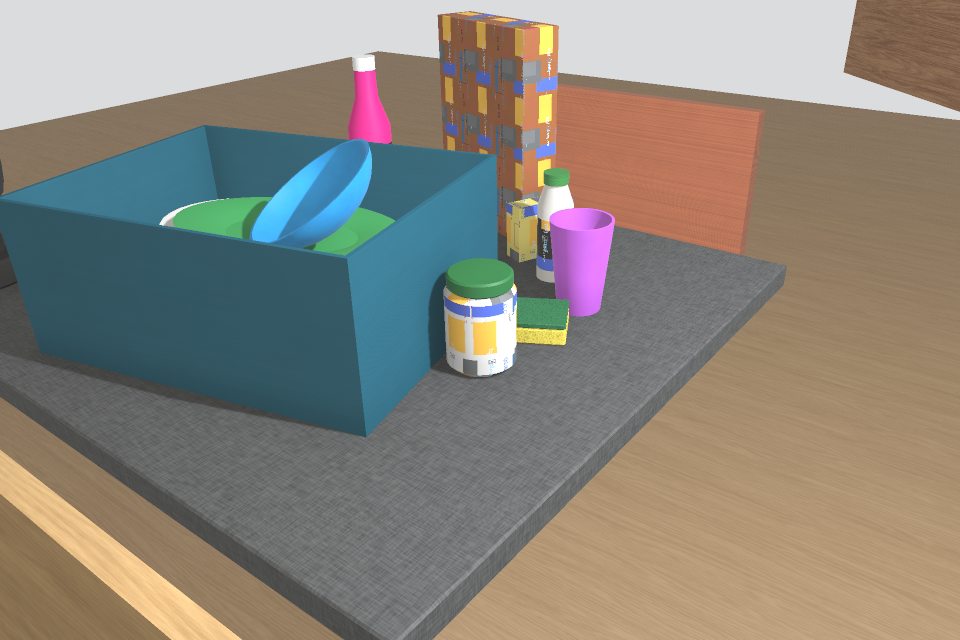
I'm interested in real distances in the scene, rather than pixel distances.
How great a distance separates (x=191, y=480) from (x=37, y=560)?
6.90 inches

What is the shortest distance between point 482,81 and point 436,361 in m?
0.430

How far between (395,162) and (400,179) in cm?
2.0

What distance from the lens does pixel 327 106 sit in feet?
16.632

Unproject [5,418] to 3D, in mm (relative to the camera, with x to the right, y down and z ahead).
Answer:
(-1210, 251, 2027)

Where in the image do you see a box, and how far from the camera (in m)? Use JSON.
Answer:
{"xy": [501, 97], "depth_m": 1.018}

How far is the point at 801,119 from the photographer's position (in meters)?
4.526

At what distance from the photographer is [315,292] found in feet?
2.114

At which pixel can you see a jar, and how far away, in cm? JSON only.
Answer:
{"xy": [480, 317], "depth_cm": 74.1}

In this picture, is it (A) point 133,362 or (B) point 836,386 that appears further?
(B) point 836,386

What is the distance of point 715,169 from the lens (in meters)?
2.505

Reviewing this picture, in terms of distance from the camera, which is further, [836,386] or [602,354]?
[836,386]

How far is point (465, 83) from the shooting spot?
1.078 metres

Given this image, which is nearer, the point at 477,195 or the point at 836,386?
the point at 477,195

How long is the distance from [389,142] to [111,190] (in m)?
0.379

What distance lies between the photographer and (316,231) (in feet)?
2.356

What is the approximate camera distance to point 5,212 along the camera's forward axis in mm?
761

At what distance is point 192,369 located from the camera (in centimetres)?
75.1

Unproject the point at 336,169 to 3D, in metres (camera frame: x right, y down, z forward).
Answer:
(-0.148, -0.155, 0.818)
